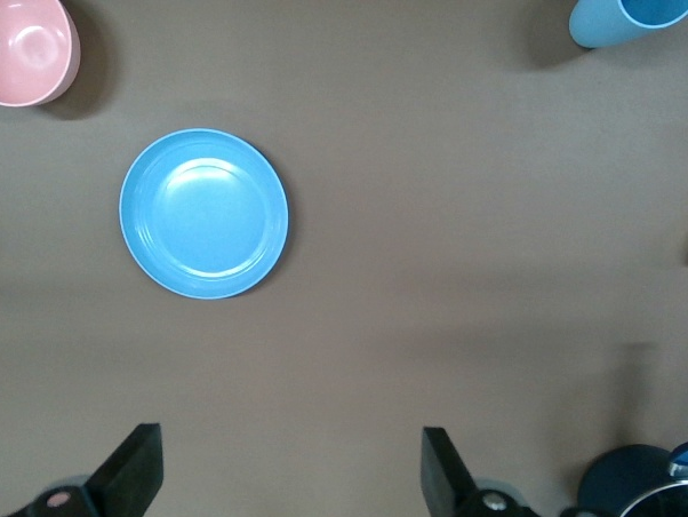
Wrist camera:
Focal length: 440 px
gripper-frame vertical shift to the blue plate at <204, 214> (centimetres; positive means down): -9.1
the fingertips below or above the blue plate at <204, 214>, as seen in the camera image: below
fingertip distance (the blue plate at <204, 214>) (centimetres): 41.9
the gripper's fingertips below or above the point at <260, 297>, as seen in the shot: below
